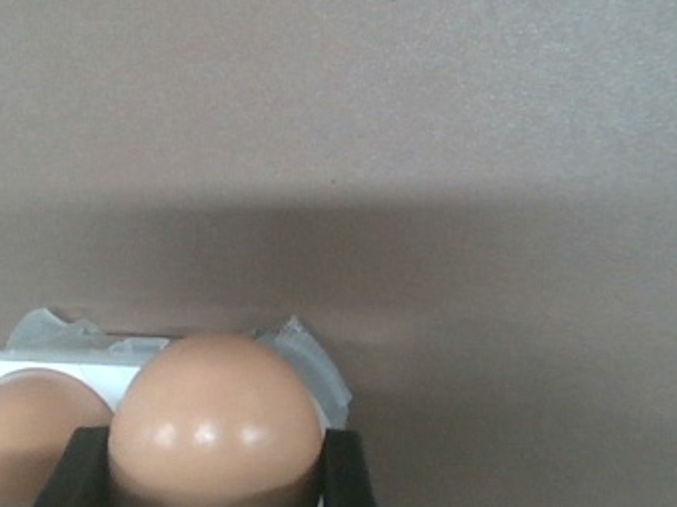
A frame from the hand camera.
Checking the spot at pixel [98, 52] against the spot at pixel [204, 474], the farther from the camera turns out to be the spot at pixel [98, 52].
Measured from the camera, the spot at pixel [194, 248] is 209 millimetres away.
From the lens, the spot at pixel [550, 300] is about 198 millimetres away.
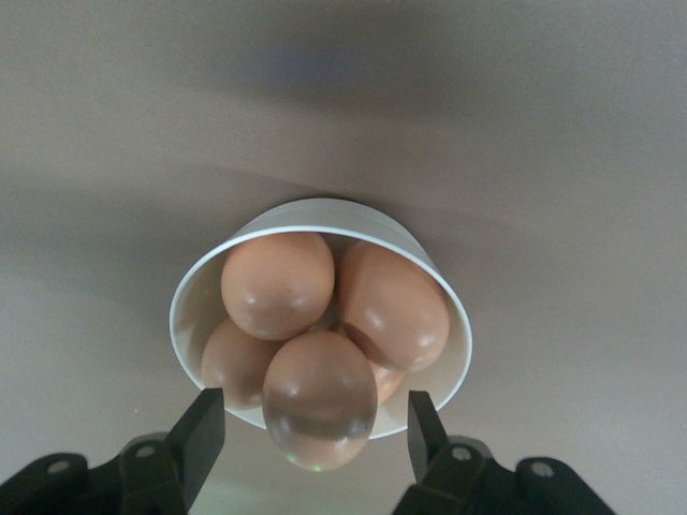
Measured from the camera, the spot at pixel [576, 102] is 149 millimetres away.
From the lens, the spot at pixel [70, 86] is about 156 millimetres away.
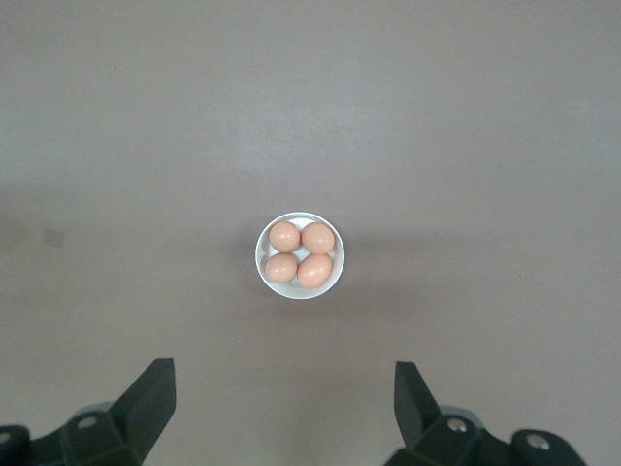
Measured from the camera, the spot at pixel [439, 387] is 580 millimetres away.
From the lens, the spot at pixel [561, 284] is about 551 millimetres away.
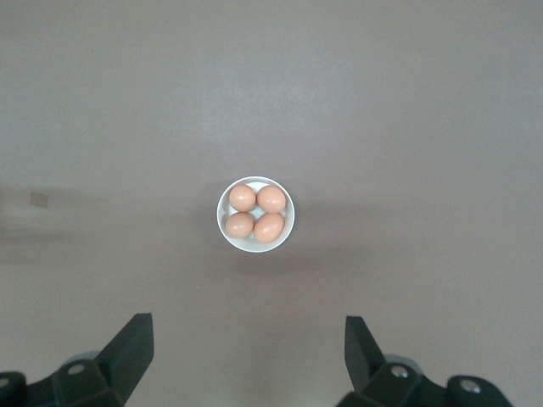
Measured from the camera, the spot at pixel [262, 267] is 568 millimetres away.
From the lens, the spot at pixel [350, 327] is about 138 millimetres away.
